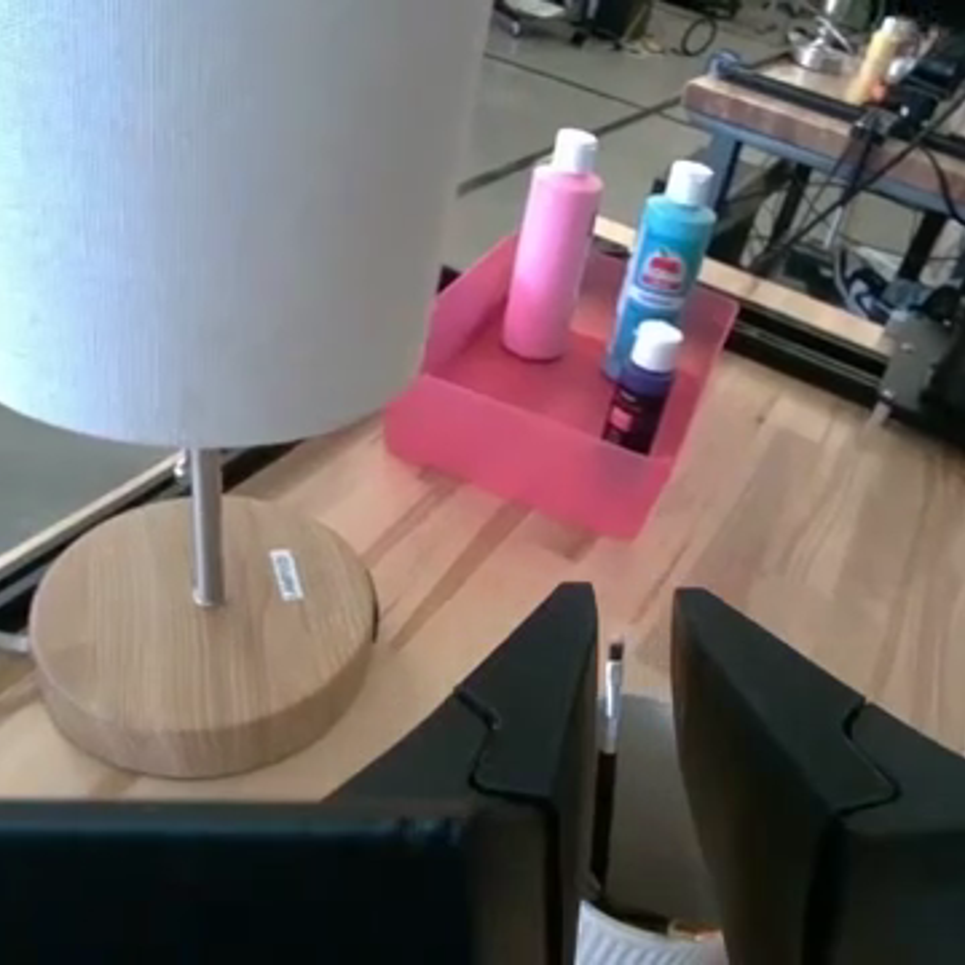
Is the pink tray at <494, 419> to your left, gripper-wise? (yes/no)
yes
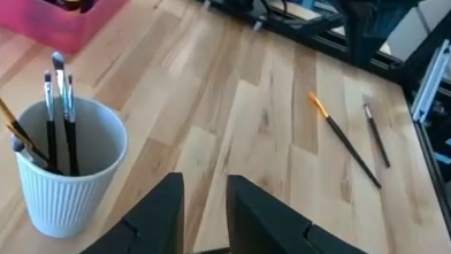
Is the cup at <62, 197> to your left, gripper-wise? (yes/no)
yes
